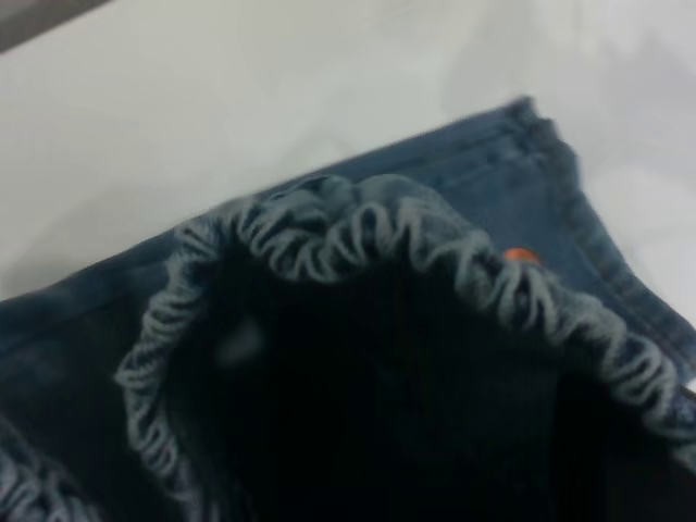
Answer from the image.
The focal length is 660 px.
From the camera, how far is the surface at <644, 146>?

41 cm.

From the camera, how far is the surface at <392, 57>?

36 cm.

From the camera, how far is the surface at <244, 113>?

33 cm.

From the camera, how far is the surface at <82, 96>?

30 cm.

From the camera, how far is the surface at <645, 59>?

42 cm.

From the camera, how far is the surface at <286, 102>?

34 cm.

